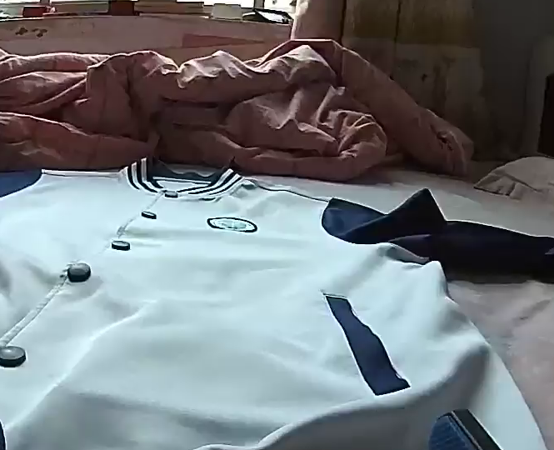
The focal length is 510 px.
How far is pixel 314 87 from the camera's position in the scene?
3.571 feet

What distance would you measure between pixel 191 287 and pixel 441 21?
1292 millimetres

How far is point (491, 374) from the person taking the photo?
261mm

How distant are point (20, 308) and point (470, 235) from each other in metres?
0.534

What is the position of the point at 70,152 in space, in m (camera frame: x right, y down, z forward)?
(-0.346, -0.127, 0.809)

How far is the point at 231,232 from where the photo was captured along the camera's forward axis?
55.7cm

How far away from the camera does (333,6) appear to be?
1.360m

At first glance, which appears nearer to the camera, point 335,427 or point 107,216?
point 335,427

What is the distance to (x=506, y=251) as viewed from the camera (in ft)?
1.760

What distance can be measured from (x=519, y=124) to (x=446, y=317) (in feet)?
5.287

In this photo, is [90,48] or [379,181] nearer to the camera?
[379,181]

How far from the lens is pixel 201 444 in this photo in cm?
19.0

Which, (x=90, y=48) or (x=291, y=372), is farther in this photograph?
(x=90, y=48)

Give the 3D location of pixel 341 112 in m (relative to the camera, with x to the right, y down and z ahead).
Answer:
(0.134, -0.232, 1.031)

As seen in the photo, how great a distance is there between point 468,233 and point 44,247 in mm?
511

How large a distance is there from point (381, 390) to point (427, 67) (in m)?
1.375

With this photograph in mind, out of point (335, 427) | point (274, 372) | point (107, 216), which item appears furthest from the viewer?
point (107, 216)

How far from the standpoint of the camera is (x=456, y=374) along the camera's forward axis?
24.2cm

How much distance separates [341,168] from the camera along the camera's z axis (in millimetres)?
939

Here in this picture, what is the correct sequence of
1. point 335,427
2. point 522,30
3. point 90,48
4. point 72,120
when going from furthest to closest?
1. point 522,30
2. point 90,48
3. point 72,120
4. point 335,427

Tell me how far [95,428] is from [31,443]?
2.8 cm

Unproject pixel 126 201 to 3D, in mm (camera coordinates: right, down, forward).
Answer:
(-195, -32, 643)

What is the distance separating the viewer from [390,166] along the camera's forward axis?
3.916 ft
